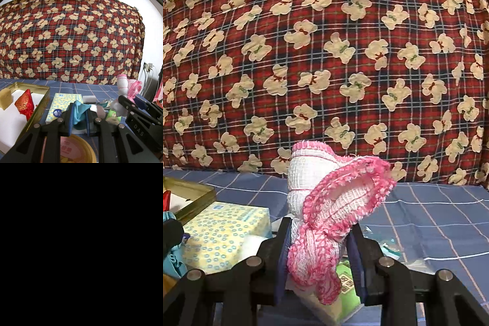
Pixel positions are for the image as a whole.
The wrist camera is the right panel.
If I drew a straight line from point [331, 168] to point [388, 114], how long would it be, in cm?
Roughly 39.9 centimeters in a straight line.
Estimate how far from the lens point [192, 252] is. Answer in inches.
That's 5.9 inches.
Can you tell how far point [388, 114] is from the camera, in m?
Roughly 0.471 meters from the viewpoint.
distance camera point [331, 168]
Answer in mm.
Roughly 121 millimeters.
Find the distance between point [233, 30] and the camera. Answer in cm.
That's 39.5 centimeters.
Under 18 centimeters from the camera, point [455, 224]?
No
